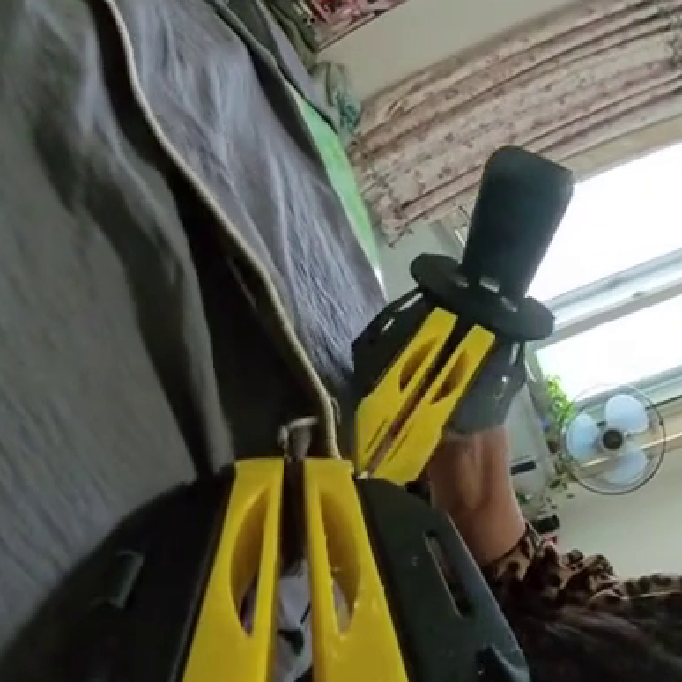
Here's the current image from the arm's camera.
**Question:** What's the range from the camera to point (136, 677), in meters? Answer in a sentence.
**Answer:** From where the picture was taken, point (136, 677) is about 0.058 m away.

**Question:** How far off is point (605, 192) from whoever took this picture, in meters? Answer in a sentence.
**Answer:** The camera sees point (605, 192) at a depth of 2.220 m.

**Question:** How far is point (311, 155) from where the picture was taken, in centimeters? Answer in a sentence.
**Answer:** The estimated depth of point (311, 155) from the camera is 44.1 cm.

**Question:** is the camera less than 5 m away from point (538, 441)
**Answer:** yep

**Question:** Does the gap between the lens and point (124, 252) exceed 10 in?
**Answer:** nope

